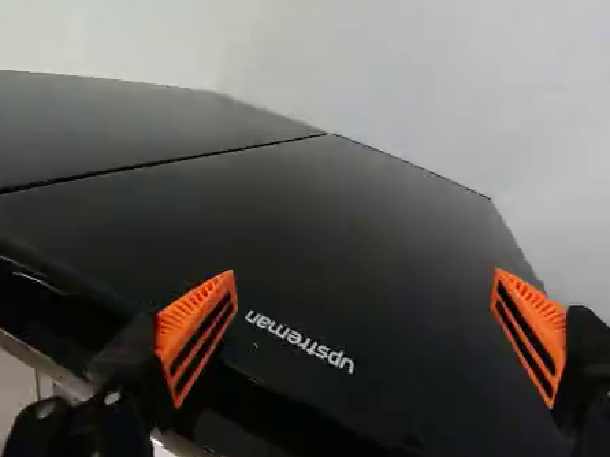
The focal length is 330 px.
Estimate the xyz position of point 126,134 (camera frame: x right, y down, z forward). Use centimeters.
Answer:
(-21.3, -11.5, 43.2)

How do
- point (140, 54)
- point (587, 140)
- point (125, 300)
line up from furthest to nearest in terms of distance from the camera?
point (140, 54), point (587, 140), point (125, 300)

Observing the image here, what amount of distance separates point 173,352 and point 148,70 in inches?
45.32

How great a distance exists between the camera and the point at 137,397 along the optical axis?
4.84 inches

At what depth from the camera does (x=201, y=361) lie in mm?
164

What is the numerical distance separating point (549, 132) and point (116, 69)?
4.179 ft

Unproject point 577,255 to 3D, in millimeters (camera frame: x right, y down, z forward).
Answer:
(695, 72, 737)

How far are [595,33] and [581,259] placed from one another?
0.535m

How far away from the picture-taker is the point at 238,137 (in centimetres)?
57.2

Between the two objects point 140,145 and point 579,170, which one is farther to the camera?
point 579,170

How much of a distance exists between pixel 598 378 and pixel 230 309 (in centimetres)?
16.8

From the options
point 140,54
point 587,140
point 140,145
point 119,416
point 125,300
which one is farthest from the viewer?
point 140,54

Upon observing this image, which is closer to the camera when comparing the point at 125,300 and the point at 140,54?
the point at 125,300

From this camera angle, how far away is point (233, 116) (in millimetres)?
722

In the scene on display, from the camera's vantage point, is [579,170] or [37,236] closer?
[37,236]

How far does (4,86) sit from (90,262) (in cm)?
41.5

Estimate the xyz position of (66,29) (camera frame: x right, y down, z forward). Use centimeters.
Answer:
(-76.1, -64.4, 113.9)

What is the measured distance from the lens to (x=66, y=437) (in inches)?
4.64

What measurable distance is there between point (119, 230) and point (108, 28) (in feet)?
3.710

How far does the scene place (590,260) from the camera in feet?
2.392

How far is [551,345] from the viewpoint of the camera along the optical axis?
0.373 ft

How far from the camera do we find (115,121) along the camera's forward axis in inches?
18.46

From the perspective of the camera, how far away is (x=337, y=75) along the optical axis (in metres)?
0.842
